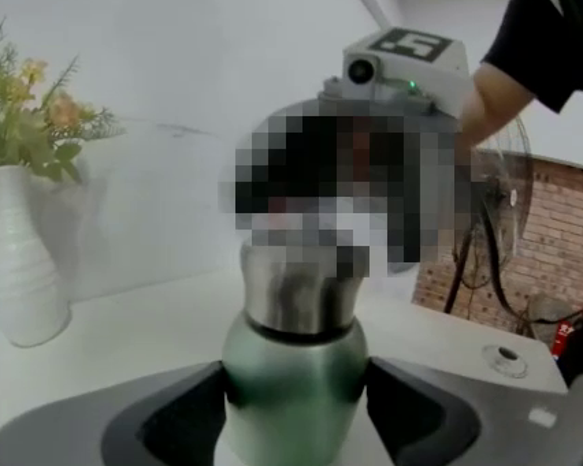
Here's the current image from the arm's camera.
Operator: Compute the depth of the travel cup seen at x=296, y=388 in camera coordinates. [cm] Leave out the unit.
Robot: 7.2
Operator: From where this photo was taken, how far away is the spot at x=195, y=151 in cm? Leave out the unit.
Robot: 37.0
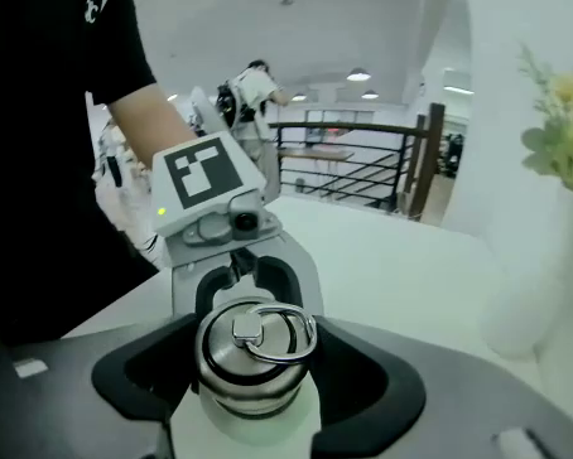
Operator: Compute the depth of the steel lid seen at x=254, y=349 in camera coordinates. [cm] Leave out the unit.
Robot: 7.3
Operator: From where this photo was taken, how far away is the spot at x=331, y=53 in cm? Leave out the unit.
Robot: 316.4
